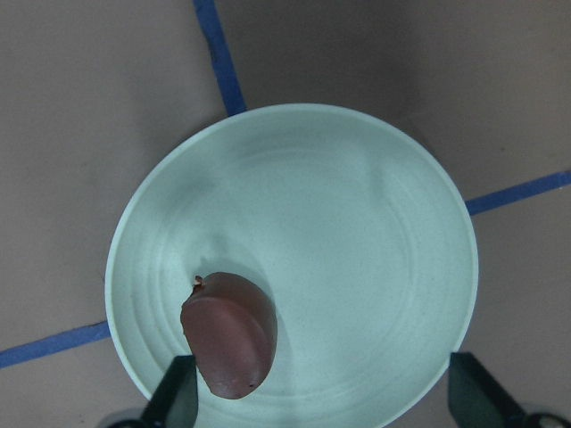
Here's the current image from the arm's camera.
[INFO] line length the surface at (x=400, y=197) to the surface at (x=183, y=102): 12.8 centimetres.
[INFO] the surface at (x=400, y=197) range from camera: 23.2 centimetres.
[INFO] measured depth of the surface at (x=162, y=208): 21.2 centimetres.
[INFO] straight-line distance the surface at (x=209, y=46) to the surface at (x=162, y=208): 8.5 centimetres.
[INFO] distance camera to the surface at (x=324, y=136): 21.5 centimetres.
